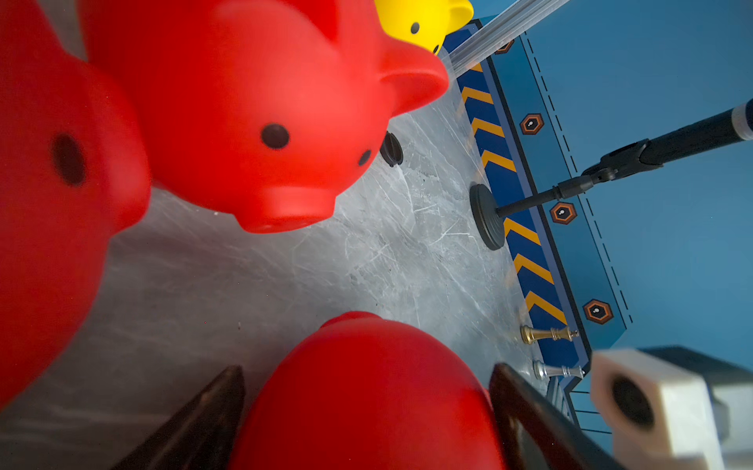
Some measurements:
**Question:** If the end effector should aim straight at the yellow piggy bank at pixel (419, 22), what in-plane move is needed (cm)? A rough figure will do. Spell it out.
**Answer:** Four centimetres right and thirteen centimetres up.

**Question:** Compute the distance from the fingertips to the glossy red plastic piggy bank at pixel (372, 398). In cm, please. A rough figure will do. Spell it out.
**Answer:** Two centimetres.

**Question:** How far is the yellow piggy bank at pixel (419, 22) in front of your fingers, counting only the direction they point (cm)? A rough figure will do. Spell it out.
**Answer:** Nineteen centimetres.

